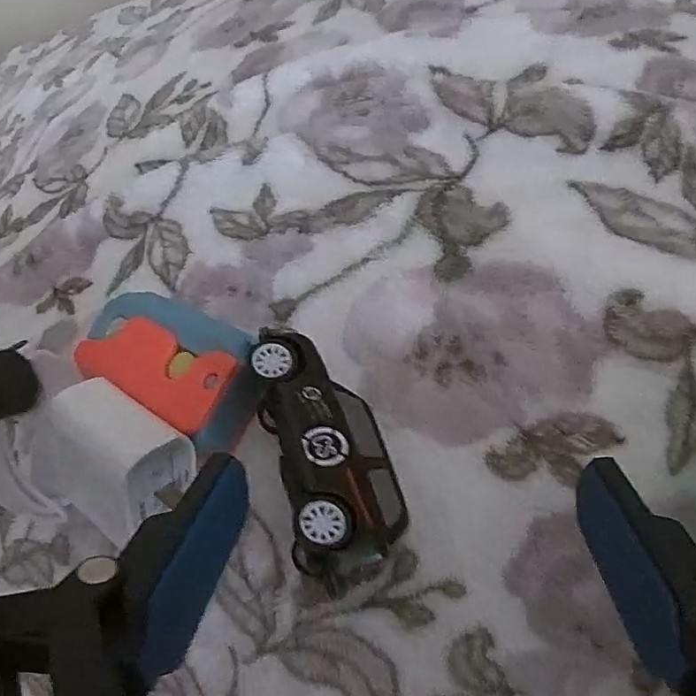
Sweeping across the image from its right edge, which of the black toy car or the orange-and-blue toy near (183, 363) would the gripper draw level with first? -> the black toy car
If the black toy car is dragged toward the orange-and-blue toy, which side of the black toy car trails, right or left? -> right
